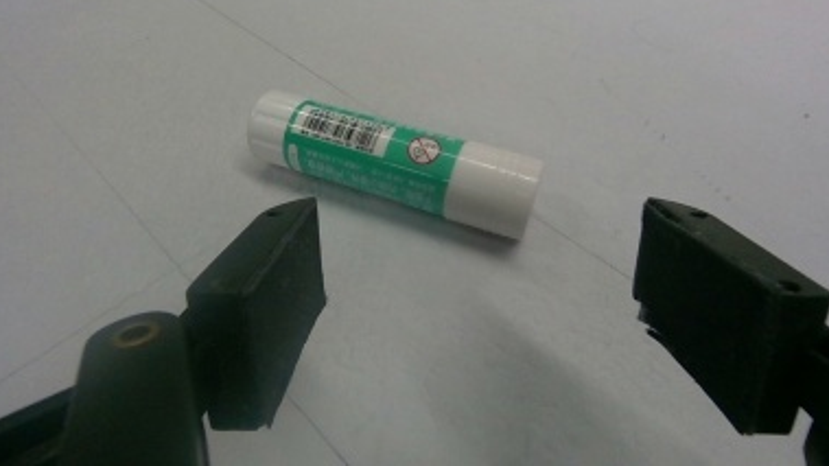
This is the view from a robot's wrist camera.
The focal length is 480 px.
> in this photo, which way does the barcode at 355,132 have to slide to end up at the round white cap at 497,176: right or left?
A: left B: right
B: right
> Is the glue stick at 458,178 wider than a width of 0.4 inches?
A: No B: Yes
B: Yes
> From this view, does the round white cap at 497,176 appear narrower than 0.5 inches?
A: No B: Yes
A: No
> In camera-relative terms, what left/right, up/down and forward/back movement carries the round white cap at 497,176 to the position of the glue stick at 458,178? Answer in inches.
0.5 inches left, 0.0 inches down, 0.0 inches forward.
